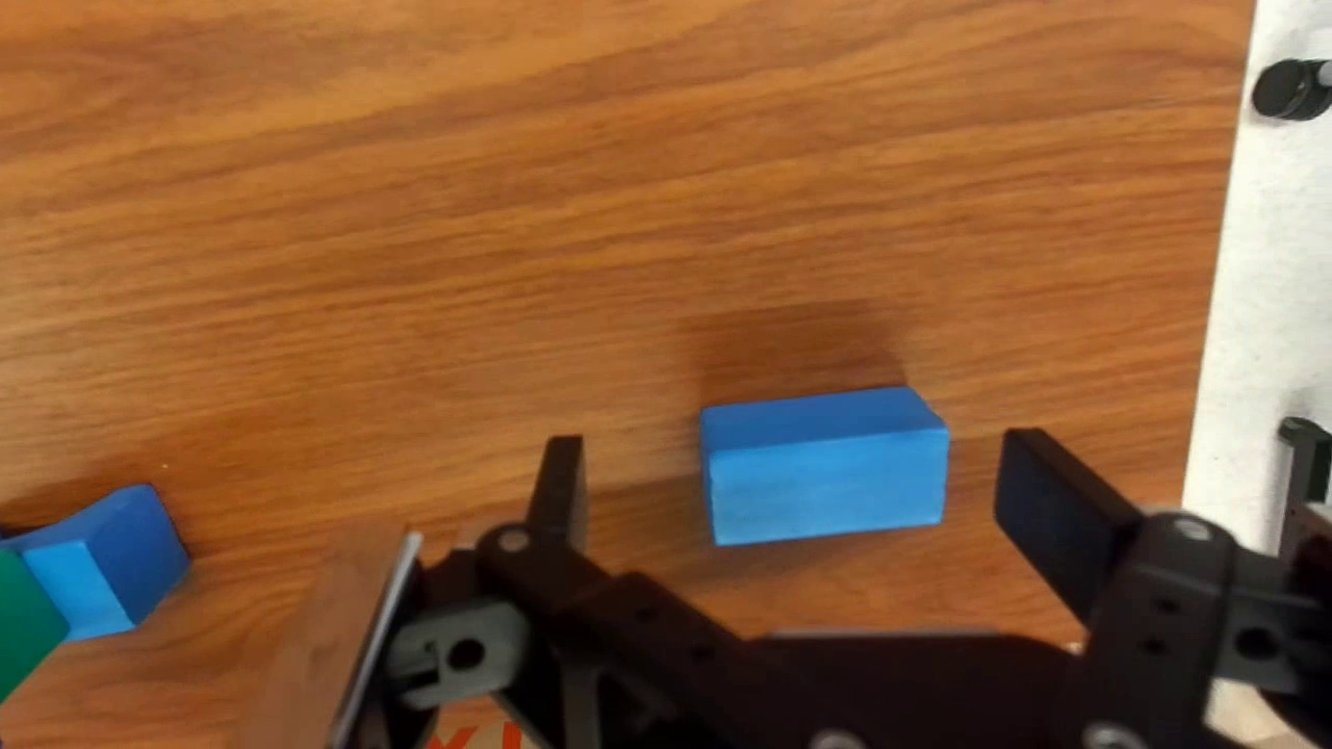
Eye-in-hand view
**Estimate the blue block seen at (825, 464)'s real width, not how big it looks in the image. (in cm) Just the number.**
3.7

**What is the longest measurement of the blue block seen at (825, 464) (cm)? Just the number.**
6.0

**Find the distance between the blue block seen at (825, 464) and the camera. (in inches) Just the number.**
7.5

